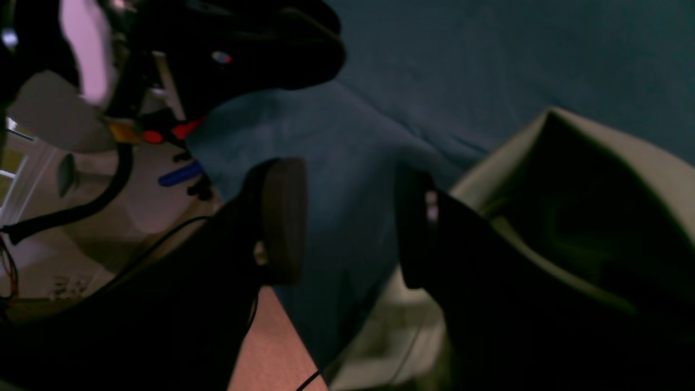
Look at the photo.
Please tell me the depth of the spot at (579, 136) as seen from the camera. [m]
Estimated at 0.15 m.
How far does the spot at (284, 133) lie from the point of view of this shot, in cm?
I'd estimate 29 cm.
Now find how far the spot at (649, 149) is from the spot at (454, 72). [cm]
Straight line: 12 cm.
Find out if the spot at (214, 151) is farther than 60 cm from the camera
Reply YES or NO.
NO
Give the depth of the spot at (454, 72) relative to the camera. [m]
That's 0.21 m.
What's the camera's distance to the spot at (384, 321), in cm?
Estimated at 18 cm.
